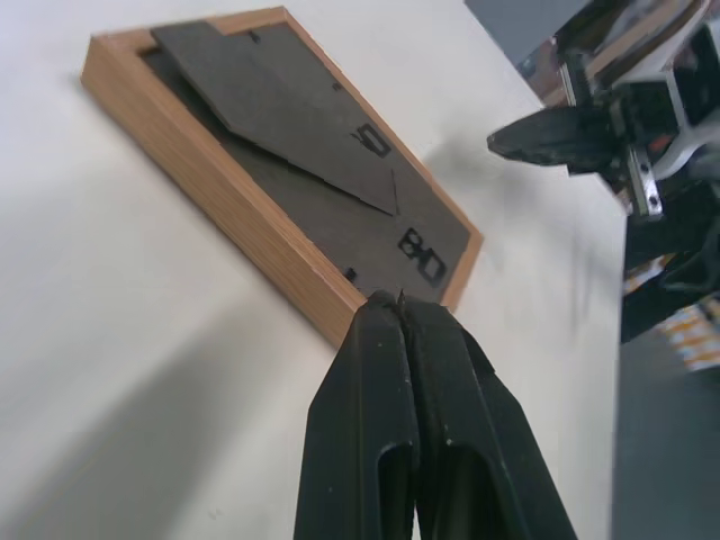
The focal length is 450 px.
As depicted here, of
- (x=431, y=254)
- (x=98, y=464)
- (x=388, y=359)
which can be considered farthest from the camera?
(x=431, y=254)

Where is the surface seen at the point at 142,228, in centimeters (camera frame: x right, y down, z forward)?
(-7.4, -1.5, 15.2)

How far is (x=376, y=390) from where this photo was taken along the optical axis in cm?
6.3

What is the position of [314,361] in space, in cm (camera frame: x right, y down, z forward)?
(-1.7, 3.5, 17.3)

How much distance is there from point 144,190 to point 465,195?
0.726 feet

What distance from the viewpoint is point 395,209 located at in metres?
0.206

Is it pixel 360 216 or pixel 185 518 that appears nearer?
pixel 185 518

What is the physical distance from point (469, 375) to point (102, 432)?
0.339 feet

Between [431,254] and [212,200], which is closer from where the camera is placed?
[212,200]

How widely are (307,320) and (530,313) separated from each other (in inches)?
7.20

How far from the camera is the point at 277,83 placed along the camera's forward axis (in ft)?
0.617

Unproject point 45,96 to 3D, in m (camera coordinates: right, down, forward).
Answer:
(-0.108, -0.061, 0.153)

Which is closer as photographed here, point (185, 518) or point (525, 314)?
point (185, 518)

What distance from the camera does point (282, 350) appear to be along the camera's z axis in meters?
0.166

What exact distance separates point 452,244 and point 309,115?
0.094 m

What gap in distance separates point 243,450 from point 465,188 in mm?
245

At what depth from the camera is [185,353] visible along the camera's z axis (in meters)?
0.141

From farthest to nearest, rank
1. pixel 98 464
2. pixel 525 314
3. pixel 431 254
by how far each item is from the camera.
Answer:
pixel 525 314 > pixel 431 254 > pixel 98 464

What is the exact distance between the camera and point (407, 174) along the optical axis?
23.0cm

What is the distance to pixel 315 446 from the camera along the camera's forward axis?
0.060 metres

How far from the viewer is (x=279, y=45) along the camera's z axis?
0.209 meters

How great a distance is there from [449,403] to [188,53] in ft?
0.510

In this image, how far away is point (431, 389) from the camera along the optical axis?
0.063 meters
